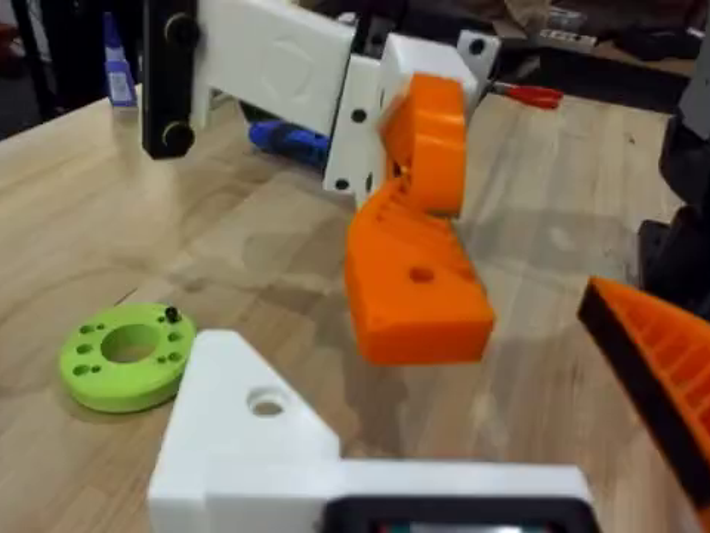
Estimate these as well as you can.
Please give distance of the wedge near [416, 287] from the point at [509, 55]. Report lengths in cm. Format: JSON

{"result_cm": 157.3}

nearer the camera? the point at [543, 21] or the wedge near [416, 287]
Format: JSON

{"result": "wedge near [416, 287]"}

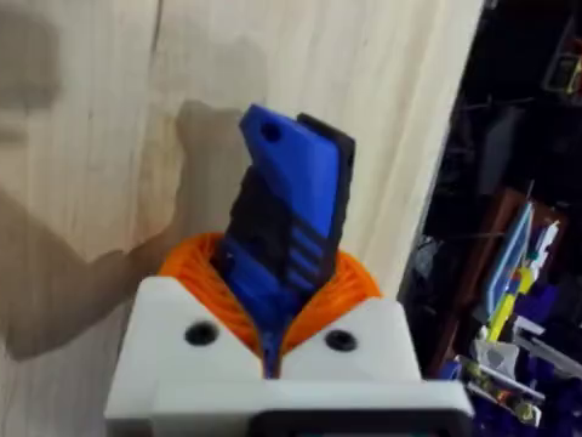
Please give distance of the point at [258, 346] from the blue-handled screwdriver near [284, 231]. Report lengths in cm. Format: JSON

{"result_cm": 4.2}

nearer the camera? the blue-handled screwdriver near [284, 231] or the point at [517, 323]
Format: JSON

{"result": "blue-handled screwdriver near [284, 231]"}

